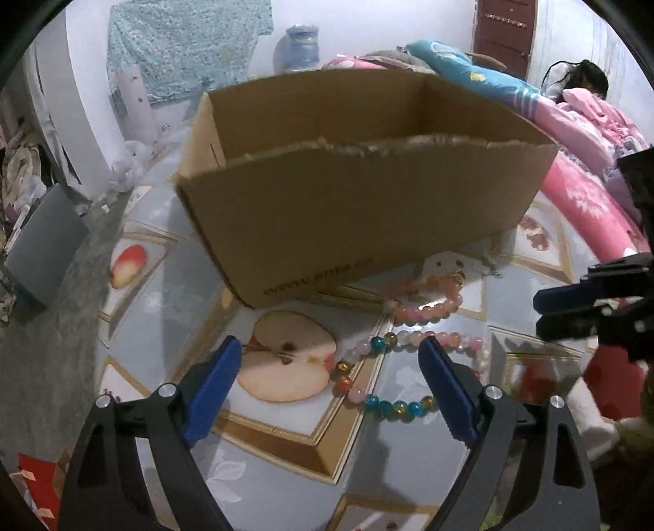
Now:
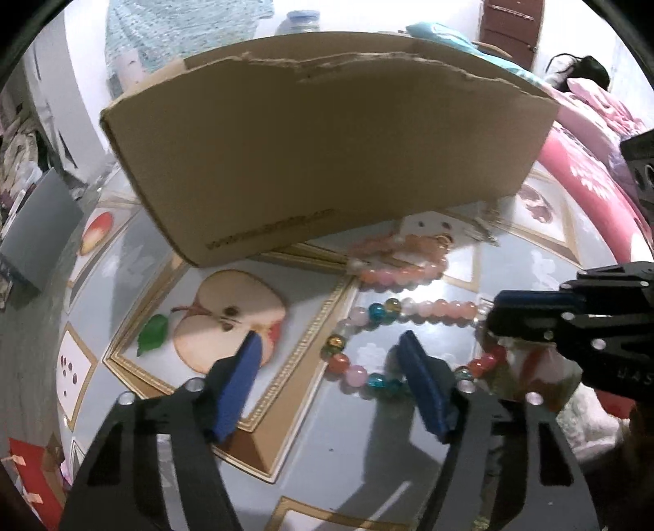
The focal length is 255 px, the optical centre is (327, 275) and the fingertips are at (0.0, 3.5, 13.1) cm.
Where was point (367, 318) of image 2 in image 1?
[401, 348]
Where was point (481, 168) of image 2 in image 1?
[492, 214]
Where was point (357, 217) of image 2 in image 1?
[389, 264]
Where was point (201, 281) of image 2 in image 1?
[256, 320]
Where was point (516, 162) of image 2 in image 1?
[520, 203]
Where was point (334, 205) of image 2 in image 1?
[371, 255]
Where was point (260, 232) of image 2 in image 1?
[311, 279]
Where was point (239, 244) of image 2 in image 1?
[290, 288]
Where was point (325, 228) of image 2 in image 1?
[361, 272]
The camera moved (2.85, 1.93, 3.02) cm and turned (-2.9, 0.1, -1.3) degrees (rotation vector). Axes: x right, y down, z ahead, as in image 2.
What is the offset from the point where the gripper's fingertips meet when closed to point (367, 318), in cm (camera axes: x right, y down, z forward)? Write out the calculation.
Match in image 1: (401, 348)
Lens distortion: too large to triangulate
Depth by eye ≈ 13.9 cm
Right of the camera = (x - centre x) · depth / focal length = (367 - 327) · 13.9 / 255 = 2.2 cm
Down from the camera = (y - centre y) · depth / focal length = (318 - 275) · 13.9 / 255 = 2.3 cm
From the fingertips = (right, down, depth) - fingertips = (2.2, 2.3, 13.9) - (0.0, 3.5, 13.1) = (2.2, -1.2, 0.8) cm
Would the fingertips close on that exact spot? maybe
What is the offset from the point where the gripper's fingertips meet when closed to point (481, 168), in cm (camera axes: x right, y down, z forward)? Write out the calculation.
Match in image 1: (492, 214)
Lens distortion: too large to triangulate
Depth by eye ≈ 14.9 cm
Right of the camera ≈ 11.3 cm
Down from the camera ≈ -7.8 cm
From the fingertips = (right, down, depth) - fingertips = (11.3, -7.8, 14.9) - (0.0, 3.5, 13.1) = (11.3, -11.3, 1.8) cm
Would the fingertips close on that exact spot? no
